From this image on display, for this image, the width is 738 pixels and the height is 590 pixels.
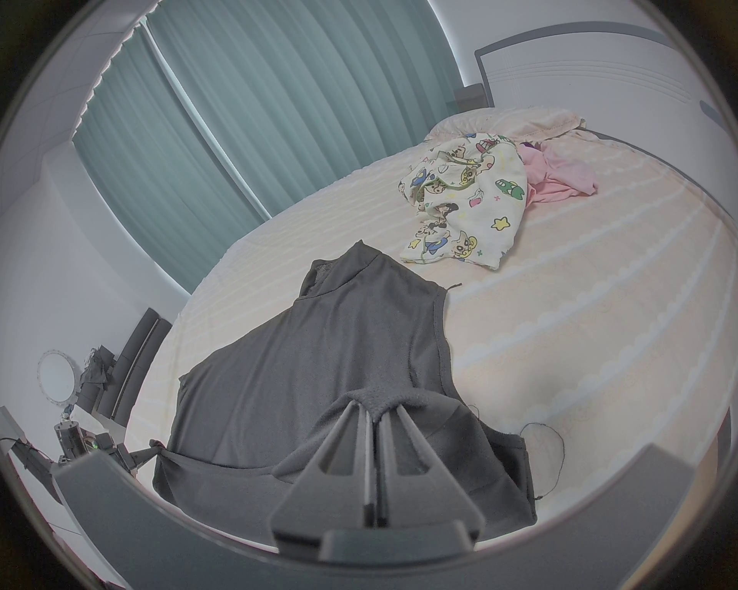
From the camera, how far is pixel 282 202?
144.1 cm

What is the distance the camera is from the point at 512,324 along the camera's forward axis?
0.179 meters

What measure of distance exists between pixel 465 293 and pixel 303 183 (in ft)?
5.063

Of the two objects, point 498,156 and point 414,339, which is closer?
point 414,339

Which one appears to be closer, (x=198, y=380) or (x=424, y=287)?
(x=424, y=287)

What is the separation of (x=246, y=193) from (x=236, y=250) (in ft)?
2.081

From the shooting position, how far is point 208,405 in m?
0.282

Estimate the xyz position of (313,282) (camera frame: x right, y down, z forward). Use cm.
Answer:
(-9.9, -2.3, 35.5)

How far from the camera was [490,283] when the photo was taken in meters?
0.221

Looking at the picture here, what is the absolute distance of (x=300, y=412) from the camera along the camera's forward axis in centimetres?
21.1

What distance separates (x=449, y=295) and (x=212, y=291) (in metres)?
0.925

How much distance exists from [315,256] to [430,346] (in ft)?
1.212

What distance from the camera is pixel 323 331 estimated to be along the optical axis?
28.1 centimetres

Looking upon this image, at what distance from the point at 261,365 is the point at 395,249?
0.988ft

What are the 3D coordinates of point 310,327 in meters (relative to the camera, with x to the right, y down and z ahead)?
(-0.089, 0.049, 0.298)

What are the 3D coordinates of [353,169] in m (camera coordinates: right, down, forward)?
(-0.112, -0.931, 1.336)

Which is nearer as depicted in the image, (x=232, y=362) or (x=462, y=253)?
(x=462, y=253)

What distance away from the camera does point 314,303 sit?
0.325m

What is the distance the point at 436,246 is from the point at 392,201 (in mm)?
290

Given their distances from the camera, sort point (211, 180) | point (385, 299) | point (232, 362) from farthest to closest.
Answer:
point (211, 180) > point (232, 362) > point (385, 299)

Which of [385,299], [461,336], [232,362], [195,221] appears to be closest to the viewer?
[461,336]

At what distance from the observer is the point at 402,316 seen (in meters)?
0.239

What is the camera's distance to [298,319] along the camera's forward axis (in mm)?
322
